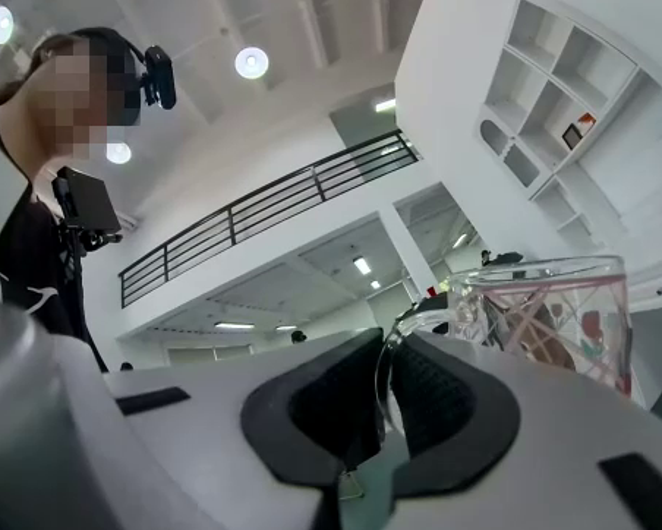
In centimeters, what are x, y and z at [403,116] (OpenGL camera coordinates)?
(100.0, 220.7, -267.9)

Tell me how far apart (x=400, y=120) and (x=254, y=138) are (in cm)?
283.6

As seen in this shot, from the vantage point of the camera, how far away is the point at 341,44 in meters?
2.768

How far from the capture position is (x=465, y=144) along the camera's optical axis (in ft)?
5.357

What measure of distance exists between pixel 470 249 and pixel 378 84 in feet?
16.379

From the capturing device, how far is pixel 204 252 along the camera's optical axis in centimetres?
354.8

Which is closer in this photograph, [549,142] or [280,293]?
[549,142]

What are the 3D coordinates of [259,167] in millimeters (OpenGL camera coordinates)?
(-1325, 1668, -3731)

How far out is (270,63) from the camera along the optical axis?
2870 mm

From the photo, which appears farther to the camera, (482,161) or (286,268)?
(286,268)

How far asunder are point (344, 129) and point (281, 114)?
1312mm

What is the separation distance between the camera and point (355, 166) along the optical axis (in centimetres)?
320.6

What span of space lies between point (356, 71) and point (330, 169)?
2216mm

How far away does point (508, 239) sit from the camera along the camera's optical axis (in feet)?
5.466

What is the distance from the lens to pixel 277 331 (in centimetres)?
720.6

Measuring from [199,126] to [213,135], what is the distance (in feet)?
1.007

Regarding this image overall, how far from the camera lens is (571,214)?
84.8 cm

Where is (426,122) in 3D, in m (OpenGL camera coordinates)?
(1.099, 1.714, -2.117)

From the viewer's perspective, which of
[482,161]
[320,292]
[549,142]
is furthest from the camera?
[320,292]

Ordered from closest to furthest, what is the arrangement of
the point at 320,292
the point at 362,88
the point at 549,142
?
the point at 549,142 → the point at 362,88 → the point at 320,292

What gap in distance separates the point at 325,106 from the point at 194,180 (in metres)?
2.954

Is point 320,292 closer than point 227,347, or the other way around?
point 320,292

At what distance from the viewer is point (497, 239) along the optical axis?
1.885 m
